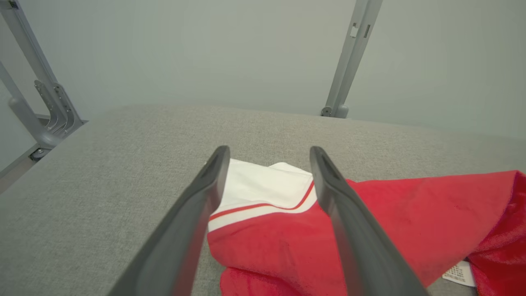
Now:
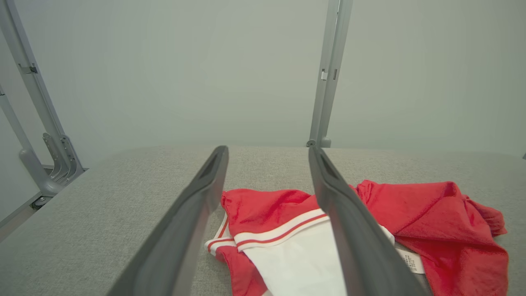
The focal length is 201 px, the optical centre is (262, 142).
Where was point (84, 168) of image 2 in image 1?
[83, 120]
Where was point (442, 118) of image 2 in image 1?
[476, 94]
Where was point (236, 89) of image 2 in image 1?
[249, 40]
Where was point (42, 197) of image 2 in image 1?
[39, 149]
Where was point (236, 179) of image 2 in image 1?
[251, 152]
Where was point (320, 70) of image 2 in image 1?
[351, 25]
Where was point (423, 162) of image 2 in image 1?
[461, 146]
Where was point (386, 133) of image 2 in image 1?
[410, 106]
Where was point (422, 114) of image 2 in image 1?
[455, 88]
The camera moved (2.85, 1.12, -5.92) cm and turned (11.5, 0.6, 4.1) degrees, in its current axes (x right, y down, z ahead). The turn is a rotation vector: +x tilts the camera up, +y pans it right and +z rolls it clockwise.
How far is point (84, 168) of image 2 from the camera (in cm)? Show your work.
In image 1: (83, 120)
Lens distortion: too large to triangulate
Depth by eye ≈ 82.2 cm
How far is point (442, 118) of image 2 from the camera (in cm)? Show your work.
In image 1: (476, 94)
Lens distortion: too large to triangulate
Depth by eye ≈ 74.6 cm
